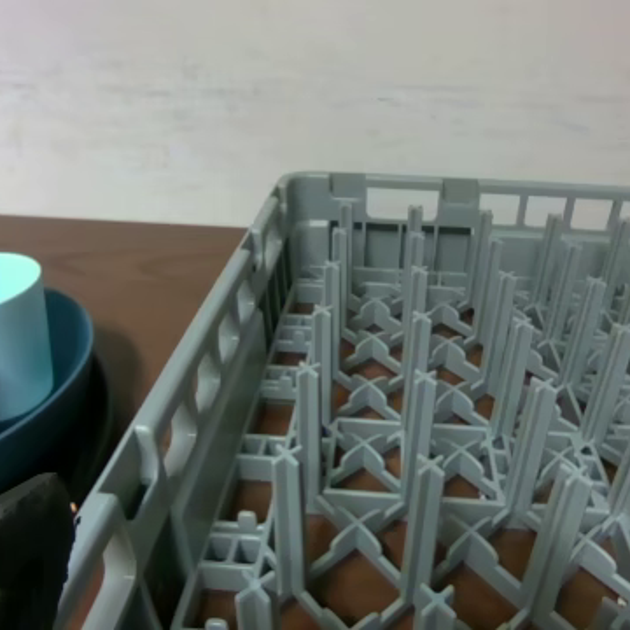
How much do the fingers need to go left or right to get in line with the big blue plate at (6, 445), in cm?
17.2 centimetres to the left.
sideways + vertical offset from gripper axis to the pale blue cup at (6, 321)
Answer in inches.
7.8 inches to the left, 2.5 inches down.
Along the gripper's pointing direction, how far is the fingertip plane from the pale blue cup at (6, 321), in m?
0.209 metres.
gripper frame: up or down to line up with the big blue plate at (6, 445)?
Down.
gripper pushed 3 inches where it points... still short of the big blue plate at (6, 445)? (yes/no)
Yes.
